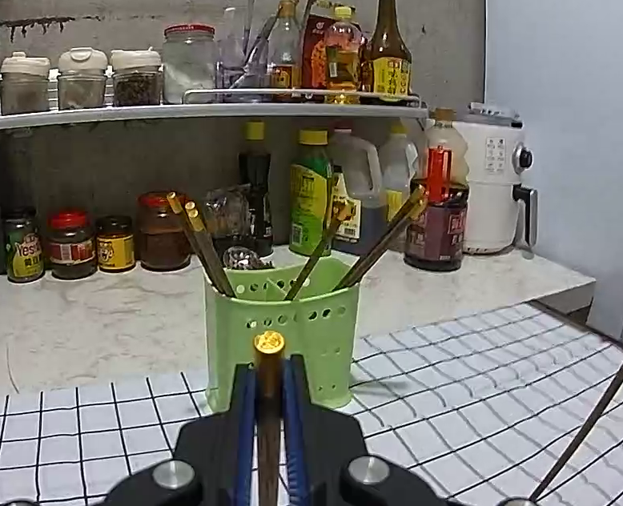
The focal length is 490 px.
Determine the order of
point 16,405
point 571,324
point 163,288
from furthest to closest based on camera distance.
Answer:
point 163,288
point 571,324
point 16,405

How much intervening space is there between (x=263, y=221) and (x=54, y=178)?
0.402 metres

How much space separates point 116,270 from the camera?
32.89 inches

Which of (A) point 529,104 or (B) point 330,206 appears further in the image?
(A) point 529,104

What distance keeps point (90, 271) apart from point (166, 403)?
431 millimetres

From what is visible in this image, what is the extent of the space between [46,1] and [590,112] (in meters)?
1.073

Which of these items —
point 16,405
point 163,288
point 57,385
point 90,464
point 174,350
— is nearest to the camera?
point 90,464

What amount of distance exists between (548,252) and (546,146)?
0.237m

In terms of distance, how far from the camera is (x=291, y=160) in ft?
3.155

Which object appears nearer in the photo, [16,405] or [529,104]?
[16,405]

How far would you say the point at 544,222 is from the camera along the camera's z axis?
104.2 cm

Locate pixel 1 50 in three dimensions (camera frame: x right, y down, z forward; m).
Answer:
(-0.530, -0.360, 0.682)

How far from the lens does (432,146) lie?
34.40 inches

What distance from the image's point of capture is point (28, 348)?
0.551 meters

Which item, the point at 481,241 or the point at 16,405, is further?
the point at 481,241

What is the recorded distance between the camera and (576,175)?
0.944 metres

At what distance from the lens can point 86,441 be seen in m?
0.394

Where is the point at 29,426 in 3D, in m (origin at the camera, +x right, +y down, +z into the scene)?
(-0.270, 0.169, 0.400)

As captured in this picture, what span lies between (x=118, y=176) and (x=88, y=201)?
71mm

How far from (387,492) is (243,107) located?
0.765 metres

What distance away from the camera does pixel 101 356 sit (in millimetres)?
554

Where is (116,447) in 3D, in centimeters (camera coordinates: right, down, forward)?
(-17.2, 17.6, 39.3)

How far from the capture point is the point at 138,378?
51.5cm
